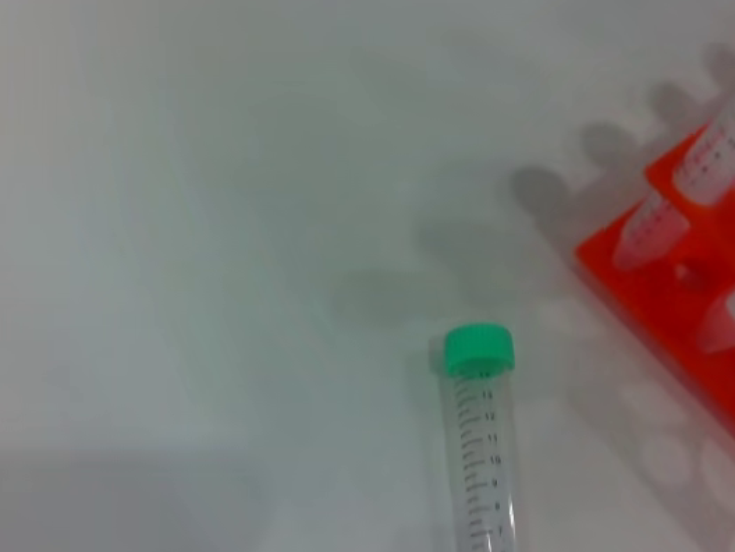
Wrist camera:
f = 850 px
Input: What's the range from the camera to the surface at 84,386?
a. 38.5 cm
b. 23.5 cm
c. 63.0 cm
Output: b
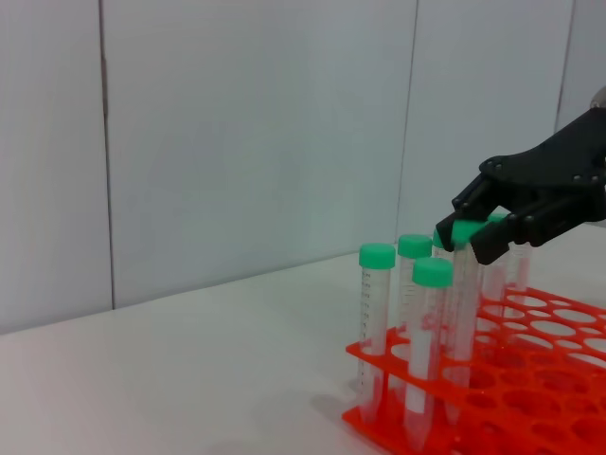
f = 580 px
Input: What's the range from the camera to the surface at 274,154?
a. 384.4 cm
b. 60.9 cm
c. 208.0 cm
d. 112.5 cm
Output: b
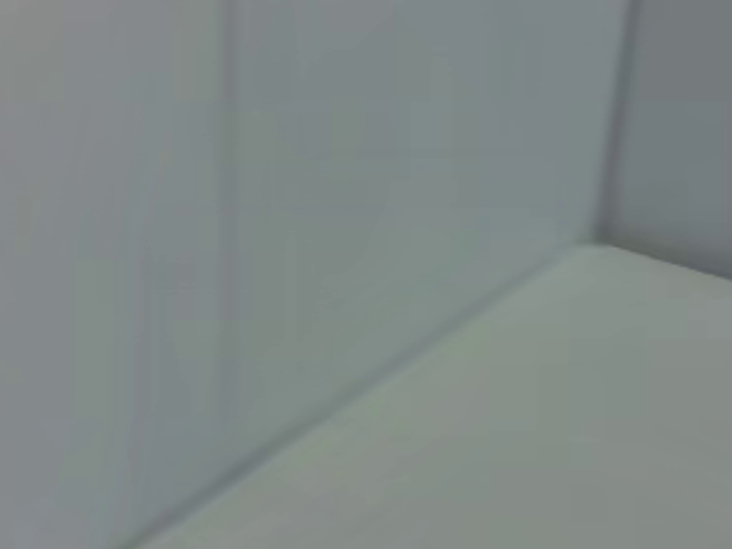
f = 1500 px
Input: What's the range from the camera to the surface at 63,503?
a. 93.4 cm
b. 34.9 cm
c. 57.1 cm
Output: c
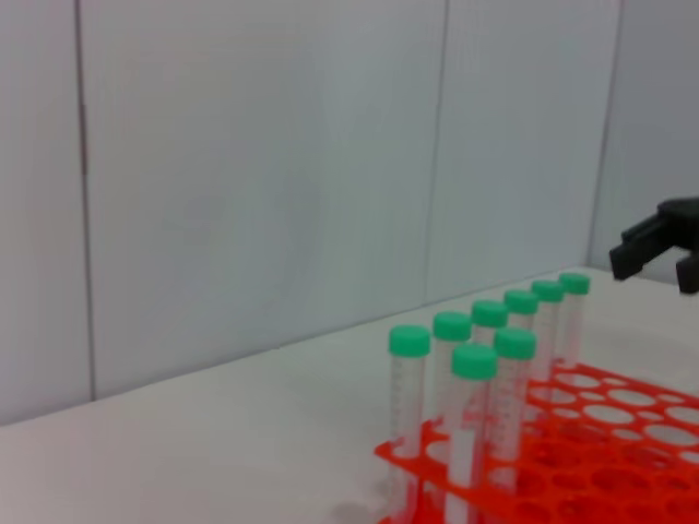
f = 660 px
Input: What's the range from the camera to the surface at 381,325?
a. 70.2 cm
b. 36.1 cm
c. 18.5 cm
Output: a
